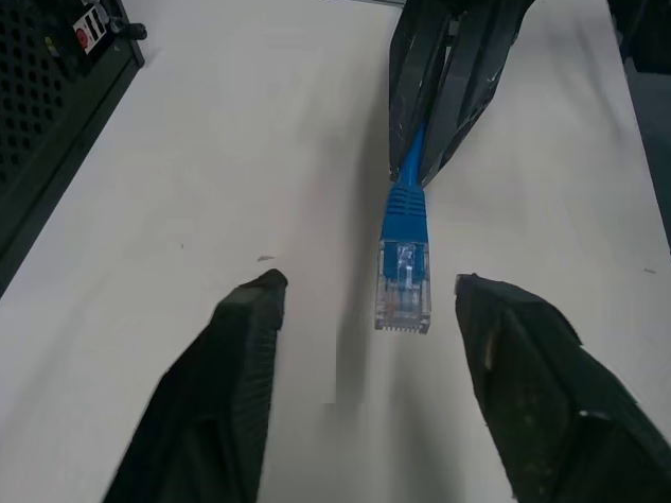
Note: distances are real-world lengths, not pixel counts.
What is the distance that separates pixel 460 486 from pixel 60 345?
5.92 inches

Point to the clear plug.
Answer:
[403,287]

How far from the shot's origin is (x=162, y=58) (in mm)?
282

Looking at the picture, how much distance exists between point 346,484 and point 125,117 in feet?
0.75

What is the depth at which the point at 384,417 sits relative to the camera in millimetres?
138

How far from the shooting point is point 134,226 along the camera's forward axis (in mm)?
193

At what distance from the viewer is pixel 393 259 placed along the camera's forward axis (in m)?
0.11

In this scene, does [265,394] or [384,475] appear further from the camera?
[384,475]

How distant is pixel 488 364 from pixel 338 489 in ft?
0.24

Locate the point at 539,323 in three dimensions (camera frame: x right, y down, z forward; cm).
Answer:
(3.5, 1.2, 7.1)

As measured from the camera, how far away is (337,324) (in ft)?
0.52

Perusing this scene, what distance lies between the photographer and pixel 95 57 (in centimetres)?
23.2

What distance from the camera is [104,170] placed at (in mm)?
217

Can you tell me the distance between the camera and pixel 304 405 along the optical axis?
0.14m

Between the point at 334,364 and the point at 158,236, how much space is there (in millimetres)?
101

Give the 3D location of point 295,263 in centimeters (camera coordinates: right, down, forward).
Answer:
(-1.7, 0.5, 17.6)

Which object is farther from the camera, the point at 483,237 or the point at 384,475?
the point at 483,237
